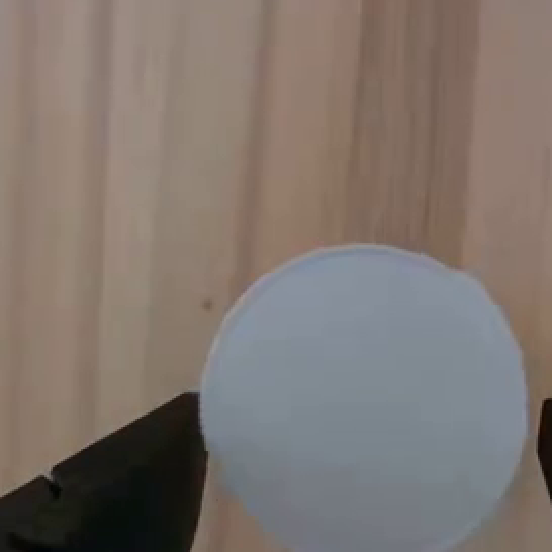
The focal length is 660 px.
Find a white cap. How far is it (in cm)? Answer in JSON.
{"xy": [366, 377], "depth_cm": 8.4}
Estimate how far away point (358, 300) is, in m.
0.09
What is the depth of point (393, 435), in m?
0.08
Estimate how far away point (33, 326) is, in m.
0.15
